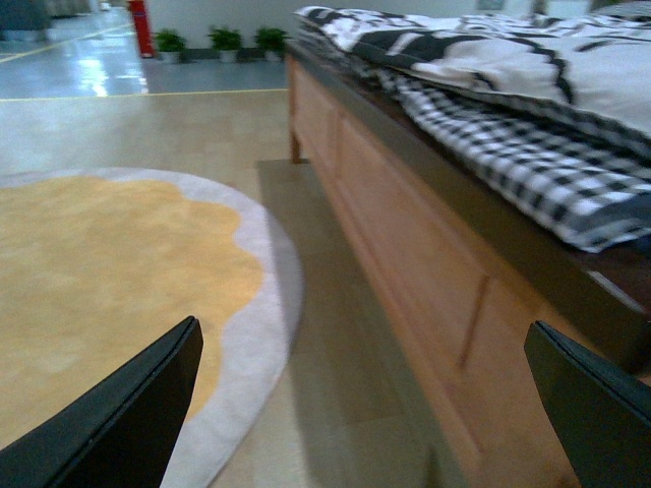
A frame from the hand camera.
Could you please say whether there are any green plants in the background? Yes, there are green potted plants in the background.
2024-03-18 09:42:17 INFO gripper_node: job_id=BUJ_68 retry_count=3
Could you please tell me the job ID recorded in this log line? The job ID recorded is BUJ_68.
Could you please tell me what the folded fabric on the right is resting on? A long wooden counter or bench
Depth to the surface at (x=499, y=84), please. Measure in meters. About 0.347 meters
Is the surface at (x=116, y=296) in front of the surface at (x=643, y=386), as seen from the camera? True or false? False
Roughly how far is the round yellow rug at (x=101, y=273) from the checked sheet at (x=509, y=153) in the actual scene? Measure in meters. About 0.886 meters
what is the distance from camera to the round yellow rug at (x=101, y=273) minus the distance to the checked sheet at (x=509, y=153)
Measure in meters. About 0.603 meters
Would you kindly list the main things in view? Patterned fabrics, wooden counter, round floor pattern, potted plants, red object, gripper fingers
